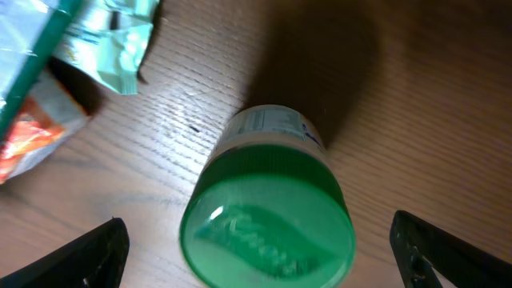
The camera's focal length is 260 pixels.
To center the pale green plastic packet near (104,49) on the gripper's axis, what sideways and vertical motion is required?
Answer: The alignment correction needed for the pale green plastic packet near (104,49) in gripper coordinates is 7.8 cm to the left and 6.0 cm up.
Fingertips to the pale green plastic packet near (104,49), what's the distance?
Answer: roughly 12.1 cm
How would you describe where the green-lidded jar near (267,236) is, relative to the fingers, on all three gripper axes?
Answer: Estimate: 0.5 cm to the right, 0.3 cm up and 0.2 cm back.
